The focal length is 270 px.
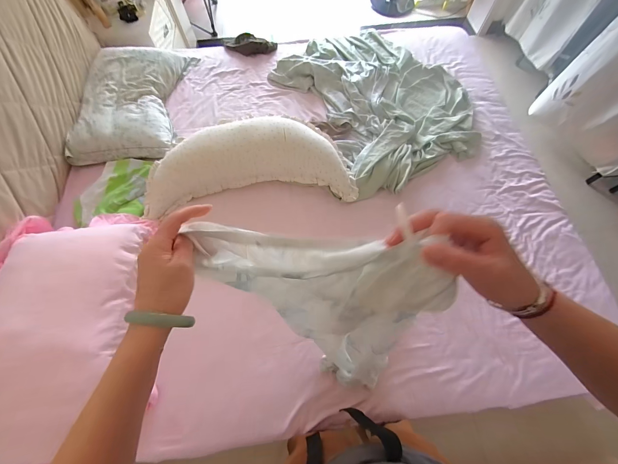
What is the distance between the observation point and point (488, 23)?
1978 millimetres

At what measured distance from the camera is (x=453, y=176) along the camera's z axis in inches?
41.29

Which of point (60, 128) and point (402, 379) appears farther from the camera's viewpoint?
point (60, 128)

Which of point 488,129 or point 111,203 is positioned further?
point 488,129

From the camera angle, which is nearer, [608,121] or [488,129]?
[488,129]

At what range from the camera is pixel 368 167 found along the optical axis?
1001 millimetres

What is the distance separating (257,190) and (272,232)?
18.0 centimetres

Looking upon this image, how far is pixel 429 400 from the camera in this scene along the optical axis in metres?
0.810

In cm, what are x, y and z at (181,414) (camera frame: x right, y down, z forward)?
(-37.4, 53.4, 78.3)

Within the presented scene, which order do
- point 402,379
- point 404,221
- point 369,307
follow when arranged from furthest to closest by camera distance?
point 402,379
point 369,307
point 404,221

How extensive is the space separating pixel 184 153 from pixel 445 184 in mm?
996

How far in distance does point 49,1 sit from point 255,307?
150.3cm

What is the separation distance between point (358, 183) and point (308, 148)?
23.0cm

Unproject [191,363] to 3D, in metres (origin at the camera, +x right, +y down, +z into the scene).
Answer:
(-0.352, 0.395, 0.803)

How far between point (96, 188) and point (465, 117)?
1.560 meters

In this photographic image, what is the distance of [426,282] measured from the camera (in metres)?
0.250

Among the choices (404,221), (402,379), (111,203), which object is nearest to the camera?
(404,221)

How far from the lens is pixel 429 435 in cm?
123.0

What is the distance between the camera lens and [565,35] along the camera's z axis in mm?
1534

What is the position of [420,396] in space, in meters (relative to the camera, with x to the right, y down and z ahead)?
(0.338, 0.497, 0.811)

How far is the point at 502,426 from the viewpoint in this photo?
110.8cm

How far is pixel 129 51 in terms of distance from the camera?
4.151 ft

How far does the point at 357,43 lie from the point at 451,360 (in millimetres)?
1526
